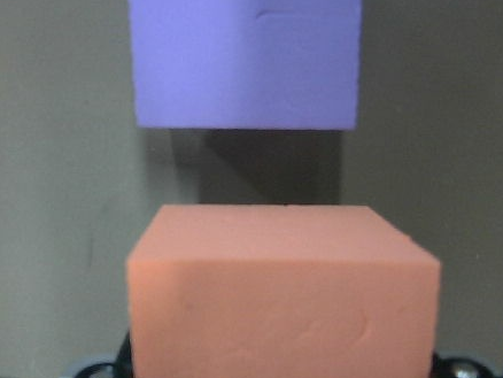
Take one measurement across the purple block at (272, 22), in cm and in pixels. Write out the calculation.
Real size ≈ 5.9 cm
Edges: (131, 22), (360, 22)
Size in pixels = 360 − 131 = 229 px
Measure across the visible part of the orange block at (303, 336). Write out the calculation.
Real size ≈ 5.9 cm
Edges: (131, 336), (433, 336)
Size in pixels = 433 − 131 = 302 px
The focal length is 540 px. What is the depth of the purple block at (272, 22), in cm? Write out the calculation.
Depth = focal length × real size ÷ size in pixels = 540 × 5.9 ÷ 229 = 13.9 cm
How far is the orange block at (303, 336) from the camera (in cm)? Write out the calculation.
Depth = focal length × real size ÷ size in pixels = 540 × 5.9 ÷ 302 = 10.5 cm
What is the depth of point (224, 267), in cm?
10.2
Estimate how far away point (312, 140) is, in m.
0.21
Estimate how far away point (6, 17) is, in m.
0.20
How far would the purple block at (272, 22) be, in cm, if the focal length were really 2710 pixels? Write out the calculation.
Depth = focal length × real size ÷ size in pixels = 2710 × 5.9 ÷ 229 = 69.8 cm
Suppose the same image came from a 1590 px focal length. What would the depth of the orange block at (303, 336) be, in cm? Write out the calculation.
Depth = focal length × real size ÷ size in pixels = 1590 × 5.9 ÷ 302 = 31.1 cm
